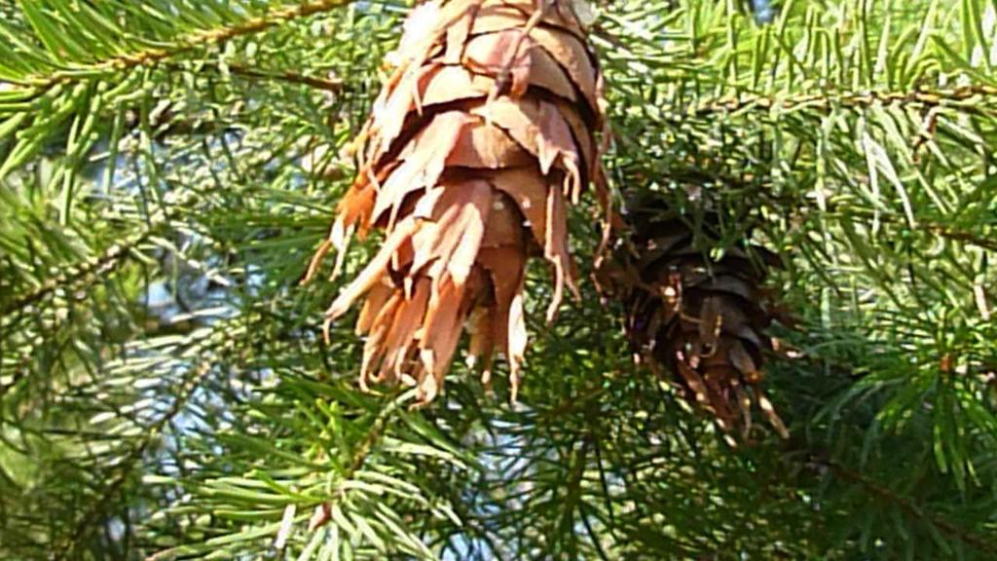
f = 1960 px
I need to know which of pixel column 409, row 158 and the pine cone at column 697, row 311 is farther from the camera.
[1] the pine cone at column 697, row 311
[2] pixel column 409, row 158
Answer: 1
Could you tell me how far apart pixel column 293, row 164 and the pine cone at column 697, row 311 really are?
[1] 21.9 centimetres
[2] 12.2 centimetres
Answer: 2
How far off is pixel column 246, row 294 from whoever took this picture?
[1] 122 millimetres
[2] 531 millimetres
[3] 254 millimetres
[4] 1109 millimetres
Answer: 2
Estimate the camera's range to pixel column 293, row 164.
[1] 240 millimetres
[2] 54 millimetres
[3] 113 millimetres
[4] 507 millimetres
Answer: 4
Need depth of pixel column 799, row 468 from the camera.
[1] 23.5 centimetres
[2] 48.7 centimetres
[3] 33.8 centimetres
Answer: 2
